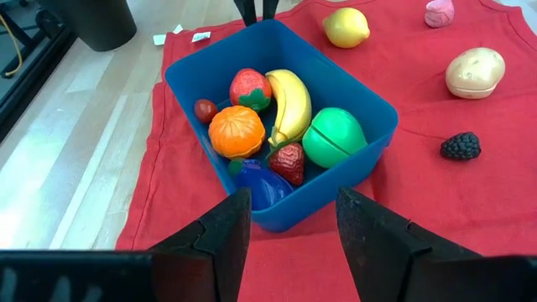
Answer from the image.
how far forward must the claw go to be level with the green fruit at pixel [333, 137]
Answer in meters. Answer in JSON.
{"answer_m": 0.102}
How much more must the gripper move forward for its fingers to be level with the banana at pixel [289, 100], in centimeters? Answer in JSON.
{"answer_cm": 16.1}
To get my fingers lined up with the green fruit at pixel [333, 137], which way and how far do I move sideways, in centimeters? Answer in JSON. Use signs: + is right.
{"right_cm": 3.7}
